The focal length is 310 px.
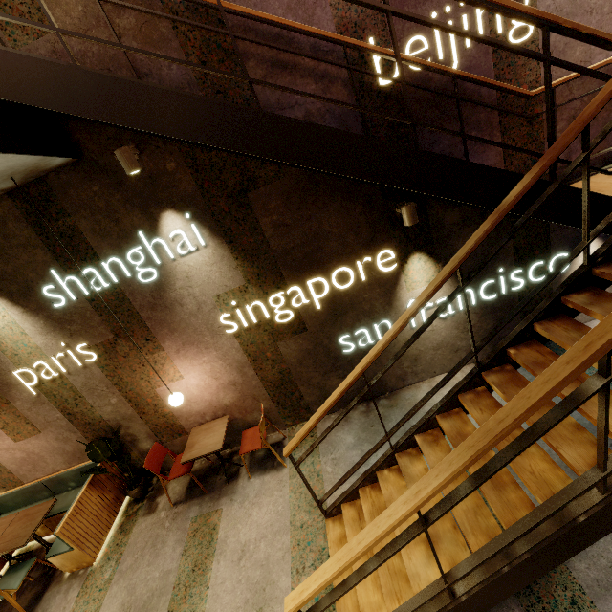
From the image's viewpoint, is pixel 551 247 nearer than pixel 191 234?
No

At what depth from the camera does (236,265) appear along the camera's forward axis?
3.96m

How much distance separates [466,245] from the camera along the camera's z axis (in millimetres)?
2361

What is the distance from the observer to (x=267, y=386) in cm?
477

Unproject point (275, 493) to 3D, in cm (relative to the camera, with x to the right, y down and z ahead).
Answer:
(-41, 257, 418)

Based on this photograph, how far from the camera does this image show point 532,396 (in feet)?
4.56

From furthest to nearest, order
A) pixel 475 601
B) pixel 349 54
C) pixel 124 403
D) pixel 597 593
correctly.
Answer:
1. pixel 124 403
2. pixel 349 54
3. pixel 597 593
4. pixel 475 601

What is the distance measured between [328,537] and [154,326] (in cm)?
335

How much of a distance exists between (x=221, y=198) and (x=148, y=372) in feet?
9.04

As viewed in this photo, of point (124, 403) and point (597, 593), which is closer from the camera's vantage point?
point (597, 593)

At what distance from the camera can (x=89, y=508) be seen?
176 inches

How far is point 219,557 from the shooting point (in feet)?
12.2

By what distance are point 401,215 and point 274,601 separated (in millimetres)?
4492

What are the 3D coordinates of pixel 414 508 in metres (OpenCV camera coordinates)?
(0.57, 1.05, 1.60)

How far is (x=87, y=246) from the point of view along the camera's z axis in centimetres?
374

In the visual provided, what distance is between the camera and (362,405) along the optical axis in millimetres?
4961

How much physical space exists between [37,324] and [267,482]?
3807mm

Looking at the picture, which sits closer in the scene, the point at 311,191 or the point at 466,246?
the point at 466,246

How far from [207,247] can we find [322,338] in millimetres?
2021

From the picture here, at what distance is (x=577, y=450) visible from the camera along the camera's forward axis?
197cm

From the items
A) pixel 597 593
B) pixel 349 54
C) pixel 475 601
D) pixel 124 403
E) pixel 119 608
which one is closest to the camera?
pixel 475 601

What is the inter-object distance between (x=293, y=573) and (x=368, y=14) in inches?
229

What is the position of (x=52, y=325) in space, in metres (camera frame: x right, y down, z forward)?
(-3.41, 0.26, 4.11)
